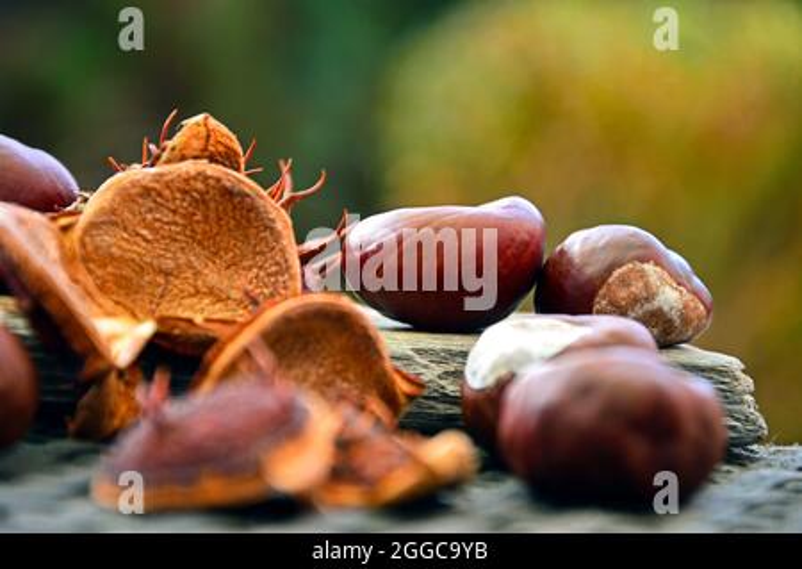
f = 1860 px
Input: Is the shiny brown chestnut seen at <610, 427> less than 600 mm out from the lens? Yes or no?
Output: yes
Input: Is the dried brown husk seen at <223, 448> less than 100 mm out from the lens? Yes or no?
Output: no
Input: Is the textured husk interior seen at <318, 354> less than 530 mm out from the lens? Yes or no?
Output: yes
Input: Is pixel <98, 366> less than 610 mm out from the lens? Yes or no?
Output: yes
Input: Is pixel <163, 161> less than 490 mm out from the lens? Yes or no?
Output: yes
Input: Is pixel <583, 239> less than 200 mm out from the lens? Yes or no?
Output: no
